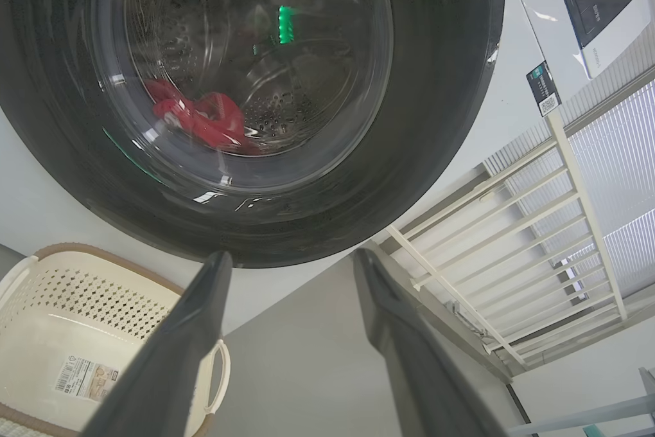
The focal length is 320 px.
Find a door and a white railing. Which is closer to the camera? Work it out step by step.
Door: pixel (432, 144), depth: about 33.3 cm
White railing: pixel (551, 209), depth: about 148.9 cm
Comparison: 33.3 < 148.9
Answer: door
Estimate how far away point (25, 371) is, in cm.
39.3
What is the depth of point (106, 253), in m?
0.44
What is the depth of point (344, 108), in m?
0.38
